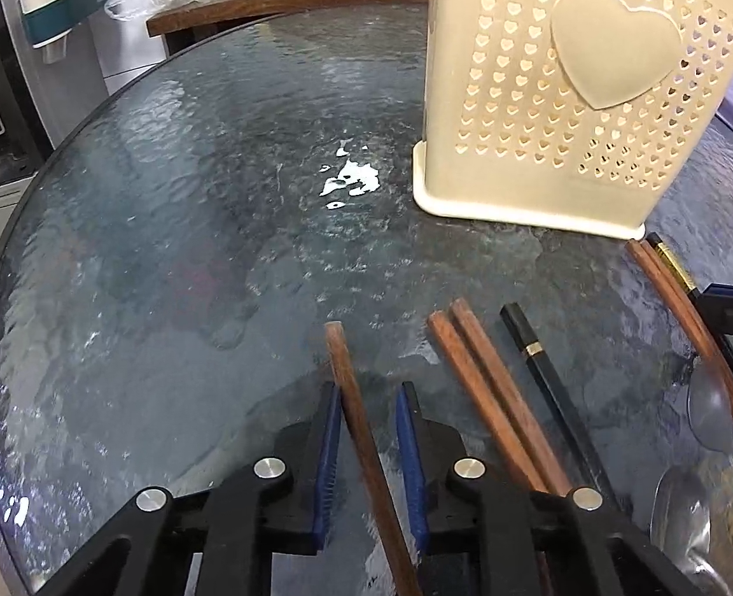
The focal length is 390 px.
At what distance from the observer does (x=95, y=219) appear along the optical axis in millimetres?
187

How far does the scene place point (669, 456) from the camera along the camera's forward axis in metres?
0.114

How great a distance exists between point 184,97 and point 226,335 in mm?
237

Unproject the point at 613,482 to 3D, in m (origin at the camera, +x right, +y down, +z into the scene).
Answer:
(0.091, 0.068, 0.112)

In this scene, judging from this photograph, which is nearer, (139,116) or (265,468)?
(265,468)

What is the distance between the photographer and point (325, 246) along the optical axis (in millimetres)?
173

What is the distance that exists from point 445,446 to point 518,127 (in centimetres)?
12.4

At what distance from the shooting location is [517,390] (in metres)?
0.128

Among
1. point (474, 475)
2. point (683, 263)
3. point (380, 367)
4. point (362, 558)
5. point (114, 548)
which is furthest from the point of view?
point (683, 263)

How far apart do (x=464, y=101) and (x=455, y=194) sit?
5.0 cm

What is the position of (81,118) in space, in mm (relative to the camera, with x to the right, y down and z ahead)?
(-568, -355, 565)

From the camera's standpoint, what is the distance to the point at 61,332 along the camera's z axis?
14.5 cm

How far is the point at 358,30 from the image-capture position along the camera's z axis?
1.175ft

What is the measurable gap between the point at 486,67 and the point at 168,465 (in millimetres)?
181

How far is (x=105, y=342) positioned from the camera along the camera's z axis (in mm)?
143

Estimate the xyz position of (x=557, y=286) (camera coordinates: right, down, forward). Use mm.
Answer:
(86, -5, 162)

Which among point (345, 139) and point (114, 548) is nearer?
point (114, 548)

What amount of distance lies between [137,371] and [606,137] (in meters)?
0.216

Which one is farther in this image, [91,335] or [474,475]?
[91,335]

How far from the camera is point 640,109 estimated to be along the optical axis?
0.117 m

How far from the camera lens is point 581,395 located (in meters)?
0.132

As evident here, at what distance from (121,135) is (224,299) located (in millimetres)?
198

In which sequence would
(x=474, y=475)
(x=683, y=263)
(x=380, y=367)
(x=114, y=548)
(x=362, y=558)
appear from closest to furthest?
(x=114, y=548)
(x=474, y=475)
(x=362, y=558)
(x=380, y=367)
(x=683, y=263)
